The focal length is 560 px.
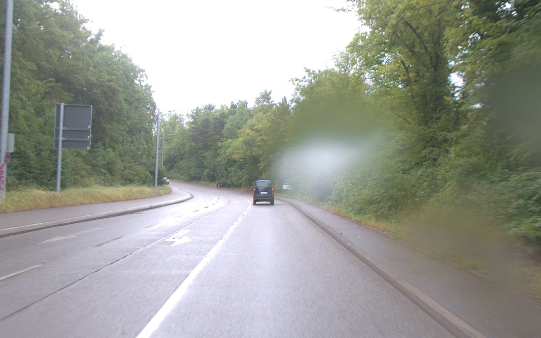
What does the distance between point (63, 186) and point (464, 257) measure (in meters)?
27.7

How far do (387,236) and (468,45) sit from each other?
5.78 metres

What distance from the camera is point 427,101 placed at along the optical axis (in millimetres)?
21916

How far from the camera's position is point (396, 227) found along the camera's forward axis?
16176 mm

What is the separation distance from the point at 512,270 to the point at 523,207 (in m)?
2.36

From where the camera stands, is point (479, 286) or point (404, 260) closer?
point (479, 286)

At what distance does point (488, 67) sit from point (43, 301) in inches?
434

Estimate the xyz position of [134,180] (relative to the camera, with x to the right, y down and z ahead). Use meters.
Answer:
(-12.28, 0.98, 50.61)

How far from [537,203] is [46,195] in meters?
22.0

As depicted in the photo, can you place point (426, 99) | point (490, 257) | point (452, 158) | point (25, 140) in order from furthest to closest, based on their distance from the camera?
point (25, 140) > point (426, 99) > point (452, 158) > point (490, 257)

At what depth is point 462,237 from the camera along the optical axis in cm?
1069

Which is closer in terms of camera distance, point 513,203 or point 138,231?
point 513,203

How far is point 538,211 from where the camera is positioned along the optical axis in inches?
398

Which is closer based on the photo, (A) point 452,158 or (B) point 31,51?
(A) point 452,158

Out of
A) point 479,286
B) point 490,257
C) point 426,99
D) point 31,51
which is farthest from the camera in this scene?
point 31,51

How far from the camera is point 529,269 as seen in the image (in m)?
8.32

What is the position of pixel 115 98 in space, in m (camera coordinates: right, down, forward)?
(-13.41, -5.78, 48.78)

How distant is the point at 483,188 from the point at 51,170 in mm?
24741

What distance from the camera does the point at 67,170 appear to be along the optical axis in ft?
107

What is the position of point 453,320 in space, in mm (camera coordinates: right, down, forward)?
(1947, 1539, 5899)

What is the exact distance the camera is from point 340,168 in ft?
115

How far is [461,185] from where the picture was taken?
15.5m

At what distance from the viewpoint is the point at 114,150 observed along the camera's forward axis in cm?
5208
